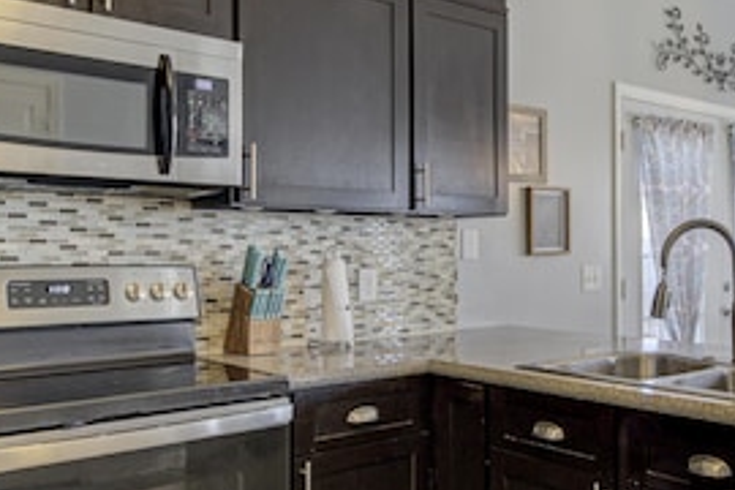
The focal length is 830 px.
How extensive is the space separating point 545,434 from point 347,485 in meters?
0.57

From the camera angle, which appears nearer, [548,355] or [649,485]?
[649,485]

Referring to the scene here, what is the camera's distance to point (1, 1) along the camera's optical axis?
2.10 meters

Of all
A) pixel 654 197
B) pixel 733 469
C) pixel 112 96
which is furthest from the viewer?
pixel 654 197

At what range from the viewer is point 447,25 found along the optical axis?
2900 millimetres

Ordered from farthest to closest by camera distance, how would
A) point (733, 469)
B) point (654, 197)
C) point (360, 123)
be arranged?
point (654, 197)
point (360, 123)
point (733, 469)

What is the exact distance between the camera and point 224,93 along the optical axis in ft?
7.87

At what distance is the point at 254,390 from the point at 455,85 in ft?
4.43

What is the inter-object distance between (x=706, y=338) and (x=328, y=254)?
8.19ft

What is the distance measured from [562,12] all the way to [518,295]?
1.32m

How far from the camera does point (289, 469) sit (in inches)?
86.0

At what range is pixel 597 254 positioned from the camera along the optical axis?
385 cm

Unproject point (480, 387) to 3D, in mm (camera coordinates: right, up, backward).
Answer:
(325, -405, -2323)

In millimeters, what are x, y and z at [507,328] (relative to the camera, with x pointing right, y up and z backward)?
(588, -345, -3392)

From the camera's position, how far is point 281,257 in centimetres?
272

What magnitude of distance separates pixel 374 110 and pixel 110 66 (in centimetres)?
81

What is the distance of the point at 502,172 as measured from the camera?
9.99 feet

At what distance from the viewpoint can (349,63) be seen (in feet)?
8.77

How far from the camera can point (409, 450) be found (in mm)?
2431

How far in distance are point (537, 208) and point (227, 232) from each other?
1.43m

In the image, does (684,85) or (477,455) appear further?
(684,85)

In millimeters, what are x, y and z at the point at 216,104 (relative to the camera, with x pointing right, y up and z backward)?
(-383, 372, -2382)

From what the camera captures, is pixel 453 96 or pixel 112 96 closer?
pixel 112 96
